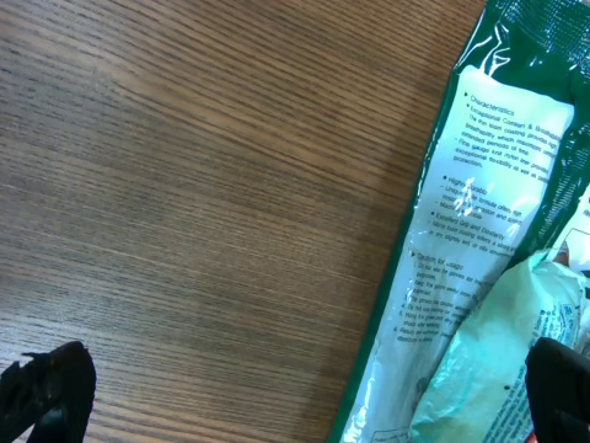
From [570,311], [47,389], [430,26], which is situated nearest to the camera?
[47,389]

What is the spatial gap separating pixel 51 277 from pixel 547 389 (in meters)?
0.170

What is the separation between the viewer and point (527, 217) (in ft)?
0.535

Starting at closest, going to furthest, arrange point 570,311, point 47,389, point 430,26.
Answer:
1. point 47,389
2. point 570,311
3. point 430,26

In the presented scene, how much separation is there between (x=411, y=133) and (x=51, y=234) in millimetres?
149

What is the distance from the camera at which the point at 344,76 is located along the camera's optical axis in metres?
0.159

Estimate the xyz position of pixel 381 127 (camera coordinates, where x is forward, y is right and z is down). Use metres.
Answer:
(0.164, 0.036, -0.039)

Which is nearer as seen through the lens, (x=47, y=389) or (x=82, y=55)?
(x=47, y=389)

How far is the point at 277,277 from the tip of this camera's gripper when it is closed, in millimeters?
78

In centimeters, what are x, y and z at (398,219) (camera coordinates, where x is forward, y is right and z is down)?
(17.3, 4.6, -0.1)

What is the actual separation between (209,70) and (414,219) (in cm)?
9.9

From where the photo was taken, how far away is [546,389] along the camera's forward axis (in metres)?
0.075

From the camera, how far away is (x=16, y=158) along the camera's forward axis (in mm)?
152

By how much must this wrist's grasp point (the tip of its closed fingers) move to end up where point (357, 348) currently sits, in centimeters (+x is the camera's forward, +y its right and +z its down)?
(8.8, 2.4, 2.5)

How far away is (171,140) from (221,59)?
1.43 inches

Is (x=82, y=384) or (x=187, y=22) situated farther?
(x=187, y=22)

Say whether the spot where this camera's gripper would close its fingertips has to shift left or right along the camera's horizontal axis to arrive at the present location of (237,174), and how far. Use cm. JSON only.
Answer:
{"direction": "left", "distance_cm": 2.8}

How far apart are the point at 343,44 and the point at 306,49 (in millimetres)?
15

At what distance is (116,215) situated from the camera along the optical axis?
16.0cm

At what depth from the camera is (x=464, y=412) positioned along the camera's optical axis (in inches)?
6.23

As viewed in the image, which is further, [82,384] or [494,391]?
[494,391]

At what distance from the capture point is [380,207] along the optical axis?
17.1 centimetres

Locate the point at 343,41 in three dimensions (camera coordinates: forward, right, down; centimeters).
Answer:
(15.6, 1.9, -7.1)

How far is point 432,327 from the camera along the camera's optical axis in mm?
169

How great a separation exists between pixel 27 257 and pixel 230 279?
7.8 cm

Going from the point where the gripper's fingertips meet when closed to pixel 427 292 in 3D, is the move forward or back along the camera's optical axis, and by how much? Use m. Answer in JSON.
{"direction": "forward", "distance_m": 0.069}

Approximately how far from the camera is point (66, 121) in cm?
15.1
